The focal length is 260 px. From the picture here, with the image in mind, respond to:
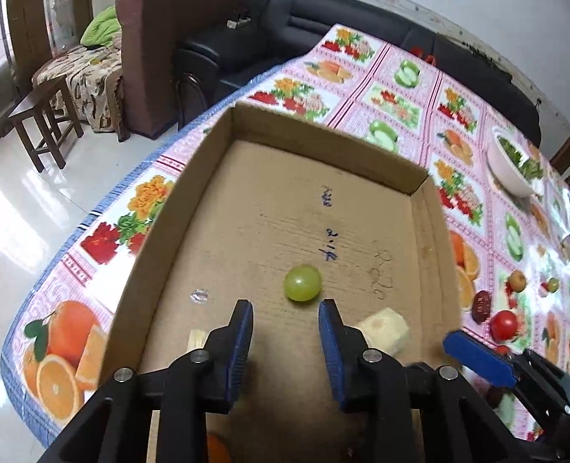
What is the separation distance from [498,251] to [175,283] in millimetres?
352

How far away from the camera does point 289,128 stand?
0.219m

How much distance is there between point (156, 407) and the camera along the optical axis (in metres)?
0.064

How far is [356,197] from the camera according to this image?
225 millimetres

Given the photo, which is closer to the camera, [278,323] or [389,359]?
[389,359]

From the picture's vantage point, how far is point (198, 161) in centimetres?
17.5

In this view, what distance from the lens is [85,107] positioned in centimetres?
113.1

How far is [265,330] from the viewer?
5.88 inches

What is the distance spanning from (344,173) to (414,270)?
0.361 ft

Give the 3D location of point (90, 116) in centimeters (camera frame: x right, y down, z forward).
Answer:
(-122.6, -74.4, 117.6)

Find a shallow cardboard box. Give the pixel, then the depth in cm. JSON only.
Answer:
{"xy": [434, 234], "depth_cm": 20.0}

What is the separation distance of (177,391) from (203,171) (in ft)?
0.523

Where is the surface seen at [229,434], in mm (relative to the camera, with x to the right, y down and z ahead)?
(-32, 114, 111)

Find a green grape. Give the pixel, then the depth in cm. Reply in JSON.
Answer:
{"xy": [302, 283], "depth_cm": 15.2}

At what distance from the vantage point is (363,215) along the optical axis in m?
0.216

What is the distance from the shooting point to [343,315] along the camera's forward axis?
165mm

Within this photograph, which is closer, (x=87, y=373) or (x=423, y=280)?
(x=87, y=373)

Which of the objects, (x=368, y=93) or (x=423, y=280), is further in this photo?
(x=368, y=93)

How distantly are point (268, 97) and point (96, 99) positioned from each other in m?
1.452

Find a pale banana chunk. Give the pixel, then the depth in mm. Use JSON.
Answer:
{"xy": [384, 334], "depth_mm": 135}
